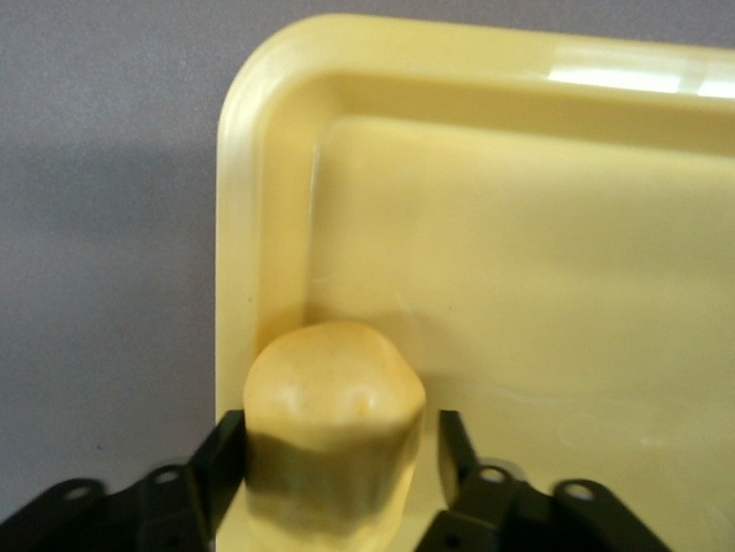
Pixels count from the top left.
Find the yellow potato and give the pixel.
(333, 386)
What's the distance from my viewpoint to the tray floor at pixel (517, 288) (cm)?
About 16.8 centimetres.
